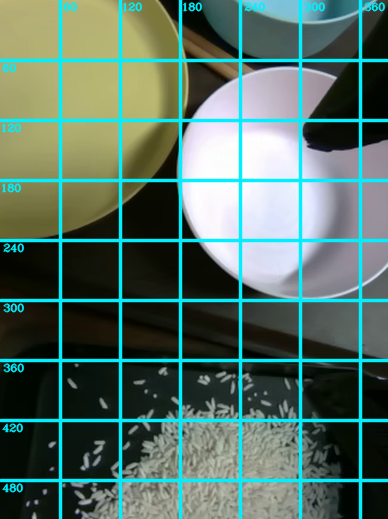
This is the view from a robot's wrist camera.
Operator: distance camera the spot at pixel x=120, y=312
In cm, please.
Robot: It's roughly 22 centimetres from the lens.
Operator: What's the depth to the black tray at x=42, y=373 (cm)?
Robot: Approximately 21 centimetres.
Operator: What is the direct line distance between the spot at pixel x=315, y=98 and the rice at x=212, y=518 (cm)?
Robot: The distance is about 23 centimetres.
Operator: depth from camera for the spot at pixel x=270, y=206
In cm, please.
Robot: I'd say 24 centimetres.
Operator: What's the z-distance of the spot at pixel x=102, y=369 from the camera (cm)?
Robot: Close to 21 centimetres.
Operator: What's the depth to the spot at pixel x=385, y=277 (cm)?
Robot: Its depth is about 24 centimetres.
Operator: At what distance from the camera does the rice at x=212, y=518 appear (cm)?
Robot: 20 centimetres, roughly.
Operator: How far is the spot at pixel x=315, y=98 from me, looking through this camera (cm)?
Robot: Its depth is about 22 centimetres.
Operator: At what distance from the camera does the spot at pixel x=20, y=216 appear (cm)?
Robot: Depth: 22 centimetres.
